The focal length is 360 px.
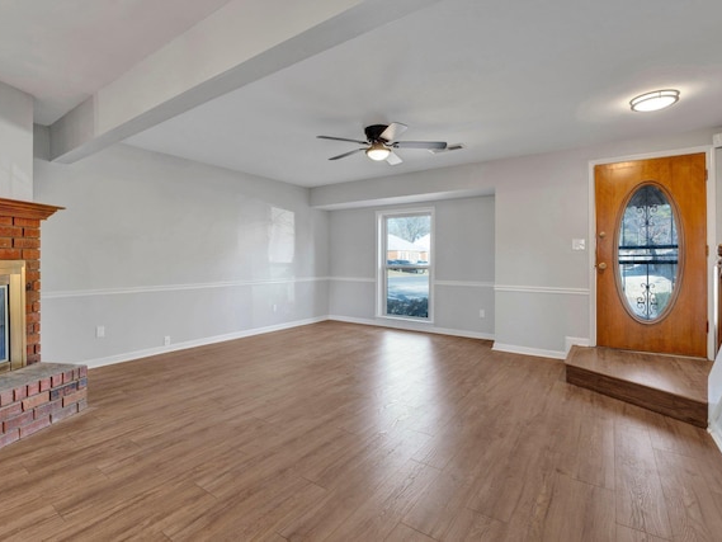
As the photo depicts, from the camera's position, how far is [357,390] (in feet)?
11.0

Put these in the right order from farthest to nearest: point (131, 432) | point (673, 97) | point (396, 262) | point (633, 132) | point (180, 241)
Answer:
point (396, 262) > point (180, 241) > point (633, 132) > point (673, 97) > point (131, 432)

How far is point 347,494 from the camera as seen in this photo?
1849 mm

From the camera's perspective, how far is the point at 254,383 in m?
3.47

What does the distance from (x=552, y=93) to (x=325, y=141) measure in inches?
88.3

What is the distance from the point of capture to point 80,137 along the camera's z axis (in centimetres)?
302

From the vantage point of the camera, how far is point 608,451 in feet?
7.70

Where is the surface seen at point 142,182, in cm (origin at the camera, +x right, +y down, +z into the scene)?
(-266, -108, 430)

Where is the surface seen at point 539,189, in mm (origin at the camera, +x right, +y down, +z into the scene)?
(2231, -1016, 4638)

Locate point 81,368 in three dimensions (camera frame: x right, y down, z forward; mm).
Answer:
(-2207, 772, 2766)

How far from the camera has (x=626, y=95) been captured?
303 cm

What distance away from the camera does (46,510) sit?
1.65m

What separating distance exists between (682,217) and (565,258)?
3.66 feet

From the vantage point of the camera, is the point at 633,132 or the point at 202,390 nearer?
the point at 202,390

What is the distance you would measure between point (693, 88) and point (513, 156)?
193 centimetres

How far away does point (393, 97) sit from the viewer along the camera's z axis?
9.75 ft

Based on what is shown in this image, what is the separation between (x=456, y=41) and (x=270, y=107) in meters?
1.64

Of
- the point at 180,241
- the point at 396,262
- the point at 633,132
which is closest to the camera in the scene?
the point at 633,132

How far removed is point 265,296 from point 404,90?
409cm

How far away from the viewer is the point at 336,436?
247 cm

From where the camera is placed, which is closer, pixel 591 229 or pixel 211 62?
pixel 211 62

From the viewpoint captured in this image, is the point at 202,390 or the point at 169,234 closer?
the point at 202,390

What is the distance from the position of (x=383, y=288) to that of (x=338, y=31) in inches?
216
